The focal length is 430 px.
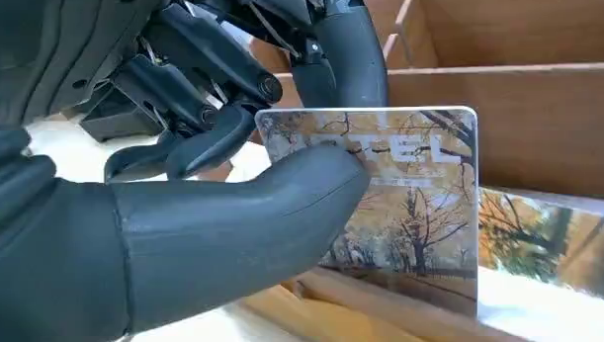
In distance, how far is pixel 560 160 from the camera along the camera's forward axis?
0.515 ft

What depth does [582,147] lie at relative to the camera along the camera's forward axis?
148 mm

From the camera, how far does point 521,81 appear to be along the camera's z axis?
14.1 centimetres

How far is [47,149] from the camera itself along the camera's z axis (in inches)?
28.70

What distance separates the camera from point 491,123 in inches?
6.35

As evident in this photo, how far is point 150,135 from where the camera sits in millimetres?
560

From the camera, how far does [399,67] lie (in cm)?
18.7
